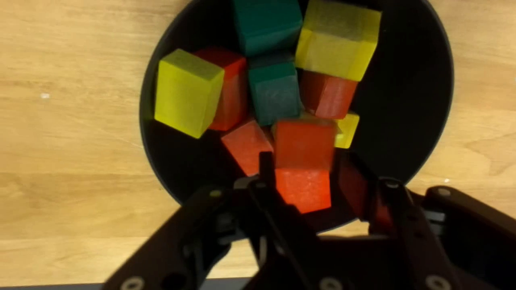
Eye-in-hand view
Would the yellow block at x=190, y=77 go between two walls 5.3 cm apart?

Yep.

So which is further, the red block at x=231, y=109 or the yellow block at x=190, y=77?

Farther: the red block

